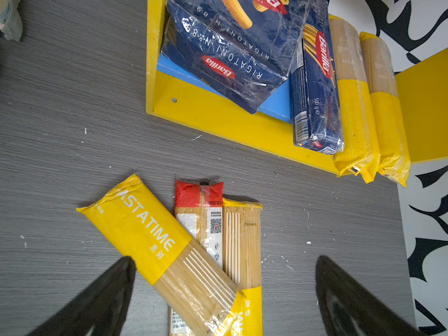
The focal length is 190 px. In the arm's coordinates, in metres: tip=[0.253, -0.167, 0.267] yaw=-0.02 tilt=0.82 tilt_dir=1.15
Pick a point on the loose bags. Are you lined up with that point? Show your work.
Loose bags: pixel (150, 233)
Spot straight below the gripper: (165, 234)
Gap right in the image ~ -0.021 m
Gap up in the image ~ 0.004 m
Image right, in the arm's axes = (cos(yaw), sin(yaw)) = (cos(-0.02), sin(-0.02)) = (1.000, -0.020)
Image up, in the arm's axes = (-sin(yaw), cos(yaw)) = (0.020, 1.000)
Move = gap right * image right + gap up * image up = -0.021 * (1.000, -0.020) + 0.004 * (0.020, 1.000) = (-0.021, 0.004) m
Goal = tip + move = (0.253, -0.167) + (-0.021, 0.004) = (0.232, -0.163) m
Distance to move = sqrt((-0.021)**2 + 0.004**2) = 0.021 m
Lined up (within 0.02 m)? 0.021 >= 0.02, so no
